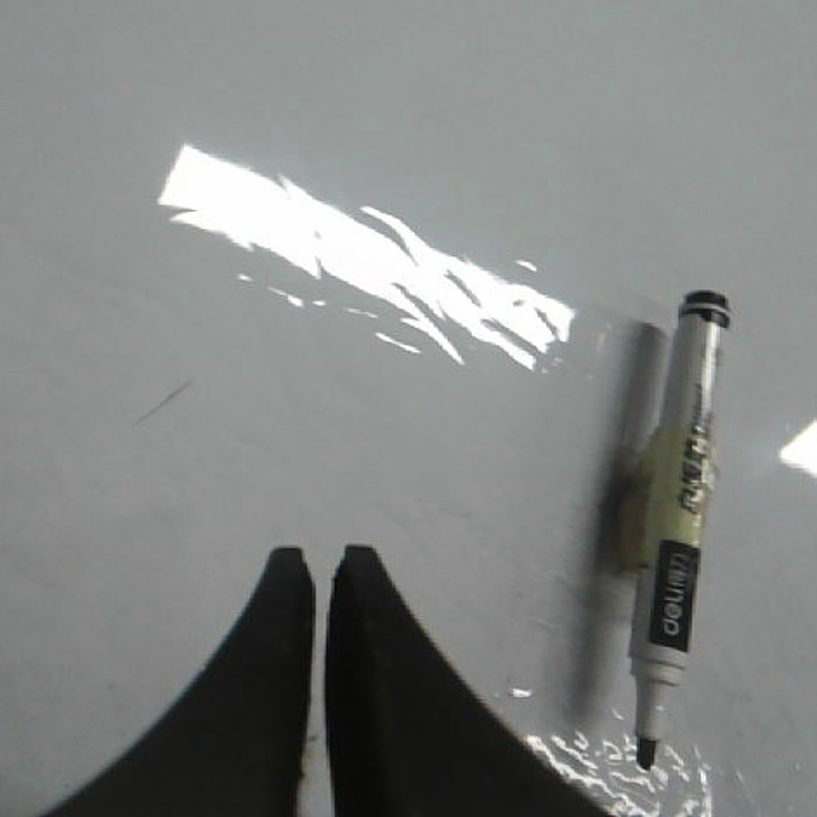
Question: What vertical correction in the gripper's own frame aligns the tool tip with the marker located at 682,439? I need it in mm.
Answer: Down 35 mm.

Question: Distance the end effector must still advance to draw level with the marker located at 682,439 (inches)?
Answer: 4.9 in.

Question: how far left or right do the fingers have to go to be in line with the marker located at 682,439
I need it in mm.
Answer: Right 104 mm.

